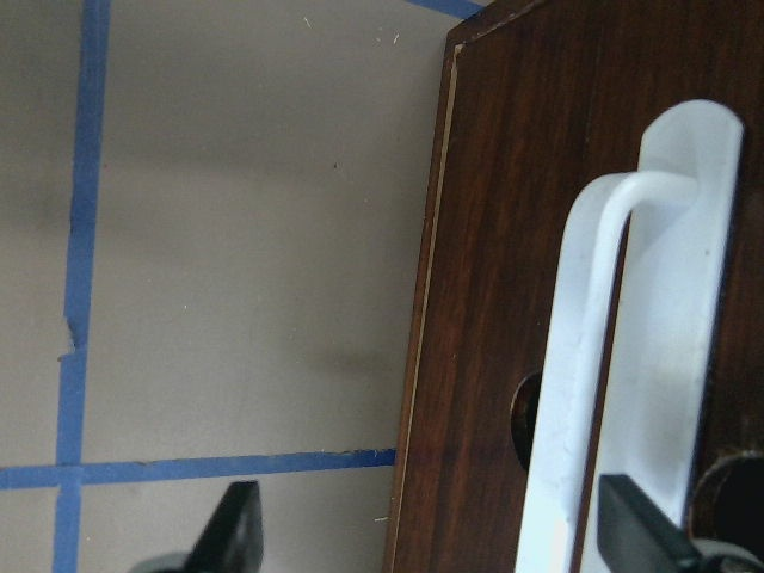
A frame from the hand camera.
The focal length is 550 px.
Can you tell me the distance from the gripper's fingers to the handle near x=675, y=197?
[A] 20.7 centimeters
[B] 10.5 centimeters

[B]

